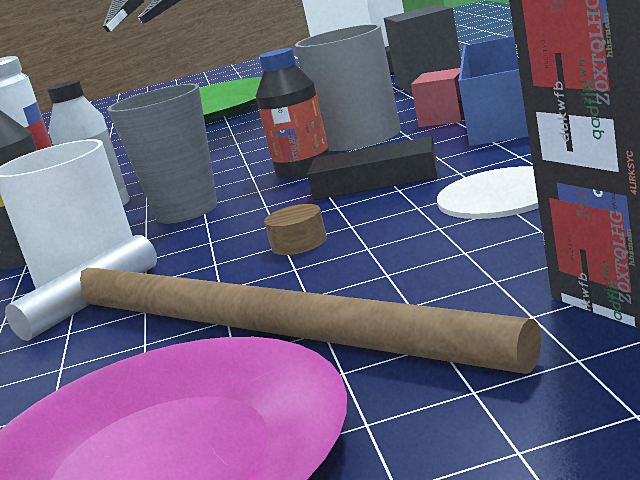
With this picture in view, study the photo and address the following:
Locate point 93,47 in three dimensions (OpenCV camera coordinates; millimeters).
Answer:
(-1269, -1078, 4852)

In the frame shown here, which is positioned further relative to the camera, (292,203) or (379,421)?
(292,203)

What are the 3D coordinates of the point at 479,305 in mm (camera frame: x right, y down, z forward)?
(86, 35, 464)

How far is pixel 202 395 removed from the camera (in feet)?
1.416

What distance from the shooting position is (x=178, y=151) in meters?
0.701

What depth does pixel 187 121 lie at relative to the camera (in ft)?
2.291

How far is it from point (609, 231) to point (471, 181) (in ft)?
0.815

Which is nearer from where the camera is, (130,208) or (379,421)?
(379,421)

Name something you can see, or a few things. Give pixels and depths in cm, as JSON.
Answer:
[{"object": "coaster", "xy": [491, 194], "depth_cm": 60.8}, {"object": "mug", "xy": [63, 207], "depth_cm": 60.7}]

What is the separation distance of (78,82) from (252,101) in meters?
0.373

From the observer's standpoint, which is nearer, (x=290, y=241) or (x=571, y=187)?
(x=571, y=187)

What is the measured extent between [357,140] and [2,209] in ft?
1.053

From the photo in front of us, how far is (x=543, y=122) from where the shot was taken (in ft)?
1.343

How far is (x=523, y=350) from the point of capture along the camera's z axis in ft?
1.259

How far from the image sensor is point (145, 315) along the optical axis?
21.85 inches

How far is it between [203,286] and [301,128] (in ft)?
0.923

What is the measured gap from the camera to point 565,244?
0.428 metres

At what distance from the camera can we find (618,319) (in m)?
0.415
